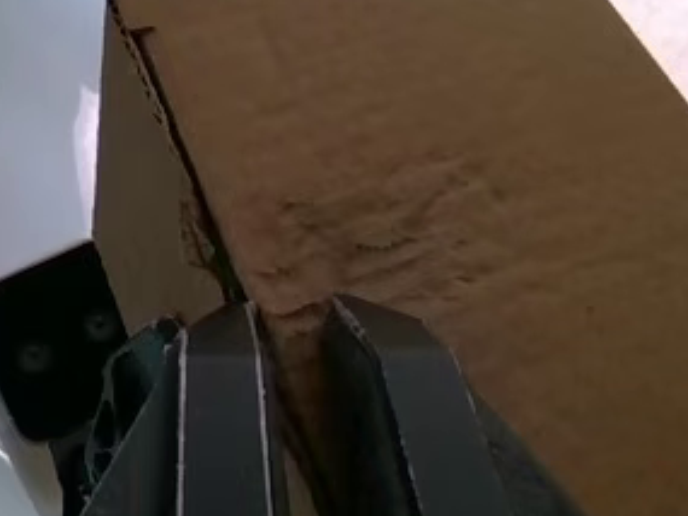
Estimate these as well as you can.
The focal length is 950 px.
Compute the depth of point (665,150) in camera coordinates.
13.4 centimeters.
Along the viewing direction, how far away is point (566,42)?
14.0 centimeters.
Checking: how far is point (665,150) from point (276,497)?
8.8 centimeters.
Tell me the distance from the viewpoint to point (624,391).
11.2 centimeters.
I need to know which is nearer the camera, point (522,280) or point (276,497).
Point (276,497).
What's the z-distance of point (638,177) from the camera?
13.1 centimeters.
Measure point (522,280) to point (566,42), straight line.
4.2 centimeters.
